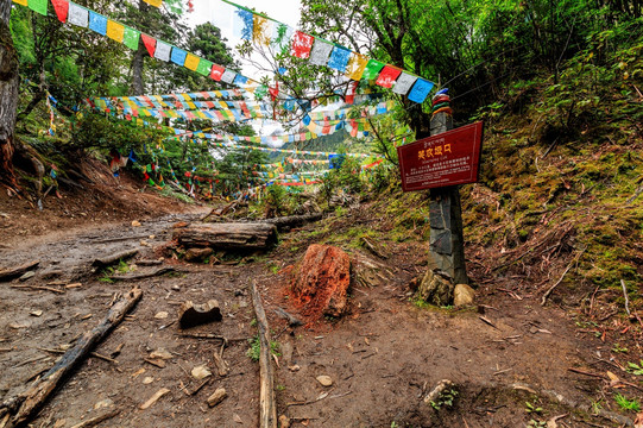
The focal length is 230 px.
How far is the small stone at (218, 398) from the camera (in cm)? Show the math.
Edge pixels: (208, 406), (225, 389)
Physical span ≈ 20.4 cm
Span in the image = √((225 - 208)² + (406 - 389)²) = 24 px
Depth = focal length × physical span / span in the image = 230 × 20.4 / 24 = 195.5 cm
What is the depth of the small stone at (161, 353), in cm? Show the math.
Edge pixels: (149, 354), (173, 356)
Physical span ≈ 24.7 cm
Span in the image = √((173 - 149)² + (356 - 354)²) = 24 px
Depth = focal length × physical span / span in the image = 230 × 24.7 / 24 = 236.7 cm
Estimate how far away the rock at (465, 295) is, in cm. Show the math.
Edge pixels: (464, 284), (464, 306)
Physical span ≈ 29.9 cm
Span in the image = 306 - 284 = 22 px
Depth = focal length × physical span / span in the image = 230 × 29.9 / 22 = 312.6 cm
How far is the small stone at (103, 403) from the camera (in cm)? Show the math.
Edge pixels: (94, 406), (113, 402)
Physical span ≈ 15.7 cm
Span in the image = √((113 - 94)² + (406 - 402)²) = 19 px
Depth = focal length × physical span / span in the image = 230 × 15.7 / 19 = 190.1 cm
